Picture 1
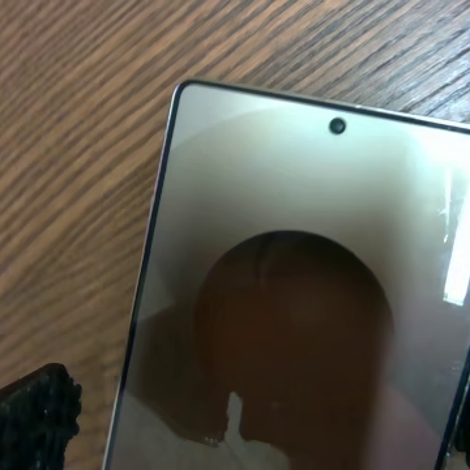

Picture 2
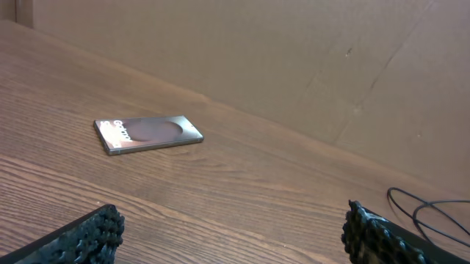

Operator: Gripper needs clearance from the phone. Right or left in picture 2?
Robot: Right
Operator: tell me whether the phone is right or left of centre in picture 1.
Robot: Right
